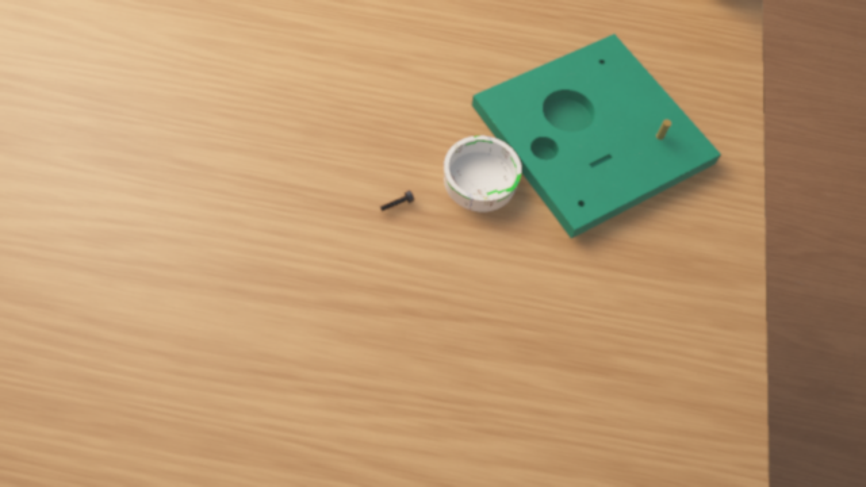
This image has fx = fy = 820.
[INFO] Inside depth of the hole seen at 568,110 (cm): 1.4
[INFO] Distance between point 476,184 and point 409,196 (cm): 6.8
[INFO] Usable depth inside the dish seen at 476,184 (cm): 1.9
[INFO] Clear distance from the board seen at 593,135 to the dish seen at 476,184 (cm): 0.5
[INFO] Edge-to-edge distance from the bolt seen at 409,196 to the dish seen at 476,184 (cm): 3.4
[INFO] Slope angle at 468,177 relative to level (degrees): 0
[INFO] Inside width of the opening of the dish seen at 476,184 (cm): 6.5
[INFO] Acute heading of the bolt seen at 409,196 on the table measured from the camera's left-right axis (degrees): 29
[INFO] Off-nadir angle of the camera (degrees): 29
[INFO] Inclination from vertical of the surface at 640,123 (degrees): 90
